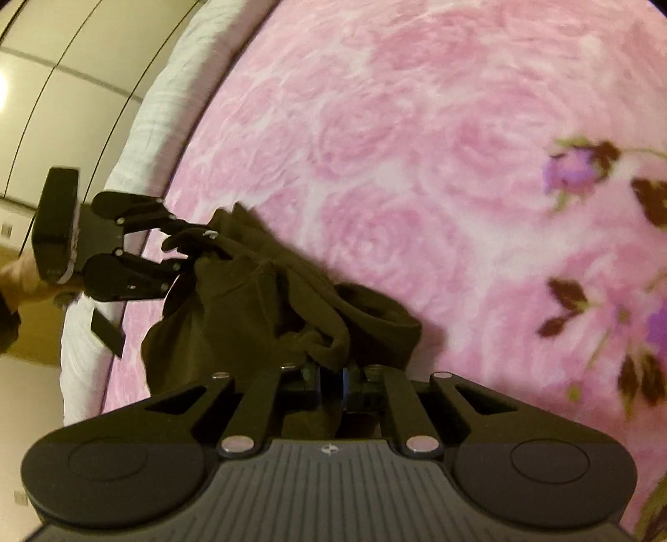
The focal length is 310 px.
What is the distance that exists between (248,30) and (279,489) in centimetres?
83.3

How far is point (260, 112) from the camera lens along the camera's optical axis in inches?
14.49

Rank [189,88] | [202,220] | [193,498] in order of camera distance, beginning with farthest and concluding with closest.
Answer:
[189,88]
[202,220]
[193,498]

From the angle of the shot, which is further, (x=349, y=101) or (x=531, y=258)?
(x=349, y=101)

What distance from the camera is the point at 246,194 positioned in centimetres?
32.9

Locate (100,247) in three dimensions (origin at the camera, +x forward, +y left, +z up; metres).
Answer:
(0.205, 0.198, 0.036)

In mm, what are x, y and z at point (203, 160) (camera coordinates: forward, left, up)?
(482, 235, 229)

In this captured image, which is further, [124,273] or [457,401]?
[124,273]

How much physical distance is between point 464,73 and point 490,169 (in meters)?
0.089

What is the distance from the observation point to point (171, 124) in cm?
55.6

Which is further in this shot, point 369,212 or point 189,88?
point 189,88

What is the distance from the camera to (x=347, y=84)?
251 mm

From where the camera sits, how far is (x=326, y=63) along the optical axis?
289 mm

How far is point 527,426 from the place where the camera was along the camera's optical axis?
0.058m

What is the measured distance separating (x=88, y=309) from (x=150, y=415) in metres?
0.887

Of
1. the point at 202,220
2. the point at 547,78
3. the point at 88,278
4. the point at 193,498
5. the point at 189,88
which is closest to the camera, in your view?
the point at 193,498

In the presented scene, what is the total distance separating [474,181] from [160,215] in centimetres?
25.7

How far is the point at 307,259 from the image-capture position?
9.08 inches

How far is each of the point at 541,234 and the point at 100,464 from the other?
0.176 meters

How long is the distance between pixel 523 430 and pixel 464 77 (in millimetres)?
215

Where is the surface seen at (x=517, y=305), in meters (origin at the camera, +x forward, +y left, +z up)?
(0.126, -0.083, -0.007)

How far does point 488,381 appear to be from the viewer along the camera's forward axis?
0.420 ft

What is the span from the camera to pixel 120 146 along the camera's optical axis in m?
1.371
